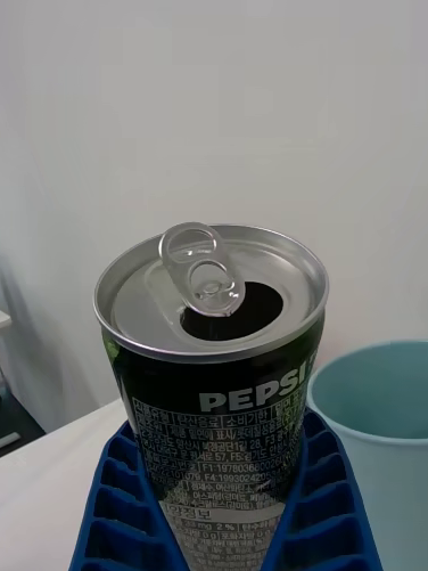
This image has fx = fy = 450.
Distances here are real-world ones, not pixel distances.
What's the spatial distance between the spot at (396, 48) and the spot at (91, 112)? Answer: about 24.0 inches
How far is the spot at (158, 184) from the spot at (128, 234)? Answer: about 7.1 inches
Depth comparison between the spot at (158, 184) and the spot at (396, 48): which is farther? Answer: the spot at (158, 184)
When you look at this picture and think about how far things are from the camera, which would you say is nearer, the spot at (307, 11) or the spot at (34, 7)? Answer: the spot at (307, 11)
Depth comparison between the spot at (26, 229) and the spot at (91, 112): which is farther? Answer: the spot at (26, 229)
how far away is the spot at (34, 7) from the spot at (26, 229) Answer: about 26.8 inches
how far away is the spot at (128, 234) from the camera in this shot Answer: about 34.4 inches
